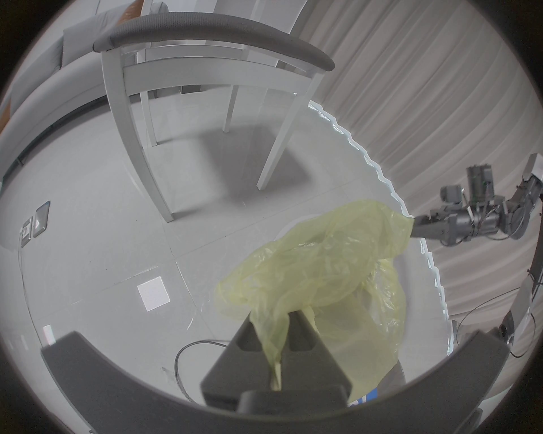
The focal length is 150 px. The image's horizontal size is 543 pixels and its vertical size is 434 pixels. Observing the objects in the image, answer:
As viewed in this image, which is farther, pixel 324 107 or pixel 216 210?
pixel 324 107

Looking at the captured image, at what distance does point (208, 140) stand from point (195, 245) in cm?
47.4

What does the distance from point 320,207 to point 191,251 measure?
0.52 meters

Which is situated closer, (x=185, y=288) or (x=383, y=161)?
(x=185, y=288)

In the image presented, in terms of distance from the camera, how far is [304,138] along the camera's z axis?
85.3cm

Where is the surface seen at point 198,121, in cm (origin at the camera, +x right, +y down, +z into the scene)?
(-37.4, -49.3, 61.4)

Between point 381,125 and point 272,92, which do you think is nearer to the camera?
point 381,125

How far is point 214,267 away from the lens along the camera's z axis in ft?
1.24

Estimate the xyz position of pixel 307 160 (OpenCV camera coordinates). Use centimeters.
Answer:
(19.2, -30.7, 74.3)

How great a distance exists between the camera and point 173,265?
0.34 metres

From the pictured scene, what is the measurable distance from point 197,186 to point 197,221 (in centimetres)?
13.1

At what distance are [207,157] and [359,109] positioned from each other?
1.33m

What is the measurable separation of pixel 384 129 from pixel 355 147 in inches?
12.06

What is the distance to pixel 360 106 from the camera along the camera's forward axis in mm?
958

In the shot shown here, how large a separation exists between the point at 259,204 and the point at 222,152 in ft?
0.94

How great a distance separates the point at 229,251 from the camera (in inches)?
16.23

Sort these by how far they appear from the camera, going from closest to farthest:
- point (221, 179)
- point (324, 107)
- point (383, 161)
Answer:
point (221, 179) < point (383, 161) < point (324, 107)

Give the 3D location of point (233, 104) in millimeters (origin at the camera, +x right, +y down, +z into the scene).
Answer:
(-163, -480, 513)

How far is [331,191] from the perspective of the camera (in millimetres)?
691

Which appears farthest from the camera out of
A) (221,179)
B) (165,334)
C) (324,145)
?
(324,145)

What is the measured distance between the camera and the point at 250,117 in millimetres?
768

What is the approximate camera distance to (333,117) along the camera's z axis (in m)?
1.22

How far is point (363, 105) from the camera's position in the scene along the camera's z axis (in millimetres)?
943
